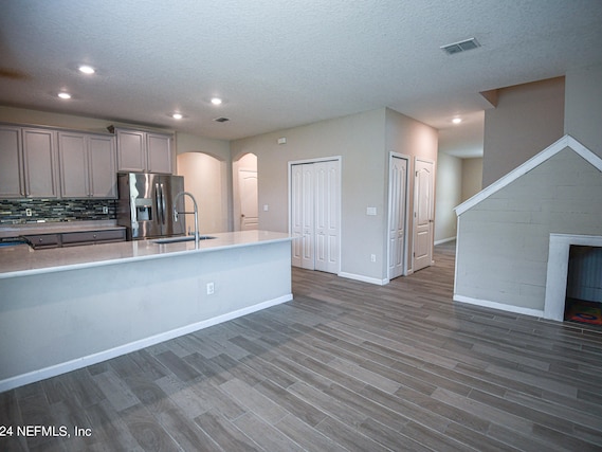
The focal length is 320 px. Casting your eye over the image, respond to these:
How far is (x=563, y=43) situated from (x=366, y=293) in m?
3.46

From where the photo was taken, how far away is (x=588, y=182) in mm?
3297

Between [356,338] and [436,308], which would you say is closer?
[356,338]

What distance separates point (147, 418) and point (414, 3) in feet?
10.8

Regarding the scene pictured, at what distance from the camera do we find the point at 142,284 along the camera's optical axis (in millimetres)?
2972

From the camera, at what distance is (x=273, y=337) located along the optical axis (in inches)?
124

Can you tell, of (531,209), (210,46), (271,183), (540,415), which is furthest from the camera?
(271,183)

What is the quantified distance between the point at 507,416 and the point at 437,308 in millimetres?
2009

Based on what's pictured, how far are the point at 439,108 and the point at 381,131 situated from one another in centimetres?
96

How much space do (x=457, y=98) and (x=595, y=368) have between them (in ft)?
11.3

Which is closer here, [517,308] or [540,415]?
[540,415]

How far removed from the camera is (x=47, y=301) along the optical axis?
2.53m

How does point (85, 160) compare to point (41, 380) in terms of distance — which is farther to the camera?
point (85, 160)

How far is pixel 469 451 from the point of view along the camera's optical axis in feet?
5.59

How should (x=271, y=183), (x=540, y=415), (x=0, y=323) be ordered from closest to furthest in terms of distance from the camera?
(x=540, y=415), (x=0, y=323), (x=271, y=183)

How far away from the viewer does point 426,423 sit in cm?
193

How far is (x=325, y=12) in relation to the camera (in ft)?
7.67

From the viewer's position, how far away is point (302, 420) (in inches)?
78.2

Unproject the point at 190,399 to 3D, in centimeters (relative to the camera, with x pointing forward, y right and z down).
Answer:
(222, -75, 119)

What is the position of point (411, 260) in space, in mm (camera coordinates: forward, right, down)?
(5679, 1997, 630)

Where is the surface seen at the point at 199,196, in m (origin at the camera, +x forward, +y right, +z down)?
(7.81, -2.44, -0.72)

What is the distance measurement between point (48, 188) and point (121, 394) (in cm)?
393

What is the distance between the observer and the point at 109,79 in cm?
369
